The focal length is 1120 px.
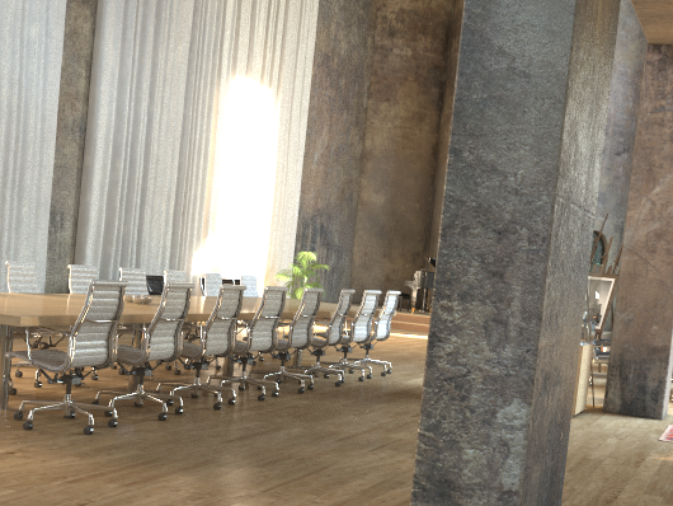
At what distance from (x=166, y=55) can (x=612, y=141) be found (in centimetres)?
1190

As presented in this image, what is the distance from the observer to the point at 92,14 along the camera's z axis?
16348 mm

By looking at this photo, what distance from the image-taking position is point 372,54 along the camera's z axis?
27346mm

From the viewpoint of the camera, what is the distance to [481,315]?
438 cm

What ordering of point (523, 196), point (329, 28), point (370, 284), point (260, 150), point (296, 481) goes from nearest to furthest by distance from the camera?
point (523, 196) → point (296, 481) → point (260, 150) → point (329, 28) → point (370, 284)

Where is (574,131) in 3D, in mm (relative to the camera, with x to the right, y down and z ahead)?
(961, -484, 4546)

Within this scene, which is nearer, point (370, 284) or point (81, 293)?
point (81, 293)

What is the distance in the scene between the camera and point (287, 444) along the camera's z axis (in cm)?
769

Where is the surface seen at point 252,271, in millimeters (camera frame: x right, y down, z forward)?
(-1633, 372, 21716)

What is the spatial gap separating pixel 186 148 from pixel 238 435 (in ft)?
37.5

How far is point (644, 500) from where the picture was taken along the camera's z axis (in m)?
6.89

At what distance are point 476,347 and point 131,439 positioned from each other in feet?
11.8

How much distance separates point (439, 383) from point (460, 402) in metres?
0.11

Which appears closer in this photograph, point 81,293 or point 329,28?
point 81,293

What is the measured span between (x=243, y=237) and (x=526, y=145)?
668 inches

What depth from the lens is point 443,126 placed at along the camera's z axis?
91.2ft

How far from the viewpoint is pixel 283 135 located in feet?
74.0

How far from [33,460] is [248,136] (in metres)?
15.1

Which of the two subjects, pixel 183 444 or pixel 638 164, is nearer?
pixel 183 444

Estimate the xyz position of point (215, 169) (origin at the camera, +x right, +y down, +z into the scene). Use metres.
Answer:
(-2.12, -1.43, 19.79)

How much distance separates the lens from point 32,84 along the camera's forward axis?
14.9 metres

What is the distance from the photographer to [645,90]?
11.7 metres

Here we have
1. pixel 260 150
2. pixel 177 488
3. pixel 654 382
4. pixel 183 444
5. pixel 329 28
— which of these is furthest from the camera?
pixel 329 28
